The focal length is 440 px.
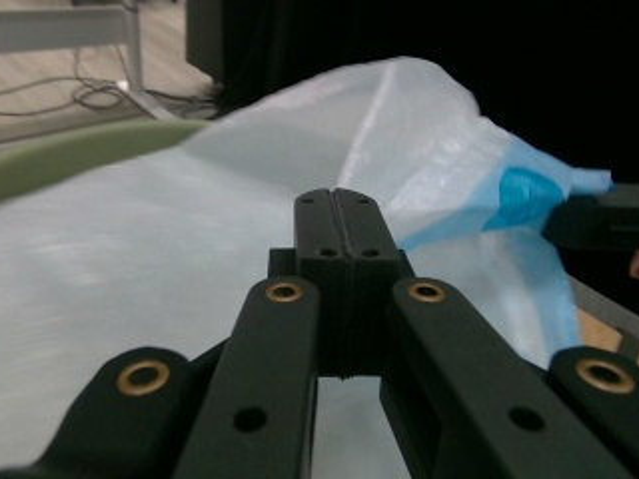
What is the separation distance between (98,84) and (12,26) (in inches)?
19.91

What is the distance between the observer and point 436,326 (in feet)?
0.226

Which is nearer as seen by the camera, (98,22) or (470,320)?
(470,320)

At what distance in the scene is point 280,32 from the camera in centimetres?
146.3

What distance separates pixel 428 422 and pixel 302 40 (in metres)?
1.593

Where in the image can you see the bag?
[130,260]

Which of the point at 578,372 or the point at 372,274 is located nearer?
the point at 578,372

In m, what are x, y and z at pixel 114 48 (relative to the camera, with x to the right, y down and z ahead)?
(-1.087, -1.013, 2.254)

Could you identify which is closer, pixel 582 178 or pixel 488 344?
pixel 488 344

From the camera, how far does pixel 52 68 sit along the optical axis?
2.010 m

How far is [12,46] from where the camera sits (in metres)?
1.489

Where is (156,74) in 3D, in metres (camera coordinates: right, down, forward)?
(-0.838, -0.848, 2.197)

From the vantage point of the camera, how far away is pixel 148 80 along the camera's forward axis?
2129 mm

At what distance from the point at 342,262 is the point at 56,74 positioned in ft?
7.825

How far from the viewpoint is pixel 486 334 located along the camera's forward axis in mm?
67

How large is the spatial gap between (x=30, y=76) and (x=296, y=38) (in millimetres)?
1308

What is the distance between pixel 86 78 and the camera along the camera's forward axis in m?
1.990

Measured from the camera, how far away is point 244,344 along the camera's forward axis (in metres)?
0.064
